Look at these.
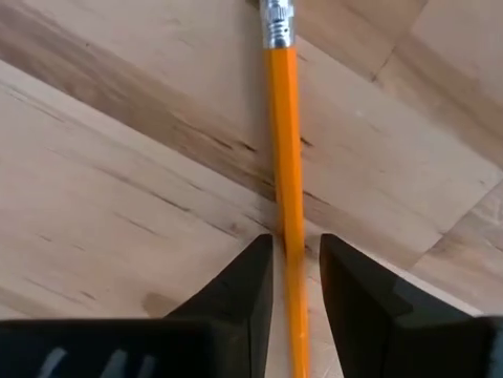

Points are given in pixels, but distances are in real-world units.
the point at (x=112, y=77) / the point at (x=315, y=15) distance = 2.2 in
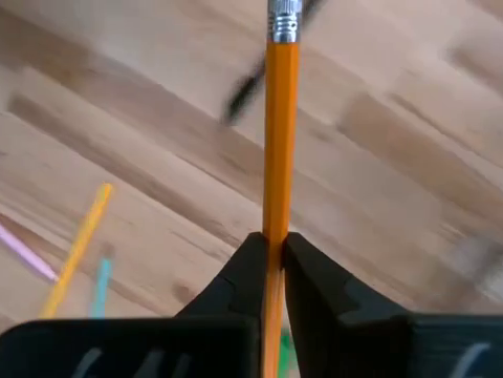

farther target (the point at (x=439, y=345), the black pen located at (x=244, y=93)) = the black pen located at (x=244, y=93)
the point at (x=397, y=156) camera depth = 11.2 in
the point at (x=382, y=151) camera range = 11.2 in
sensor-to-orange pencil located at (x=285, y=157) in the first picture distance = 3.7 in
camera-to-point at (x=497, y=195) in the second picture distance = 11.4 in
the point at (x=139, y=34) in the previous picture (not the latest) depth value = 3.4 in
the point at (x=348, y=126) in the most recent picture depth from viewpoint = 11.1 in
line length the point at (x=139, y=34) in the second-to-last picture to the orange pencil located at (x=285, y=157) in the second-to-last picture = 1.9 in
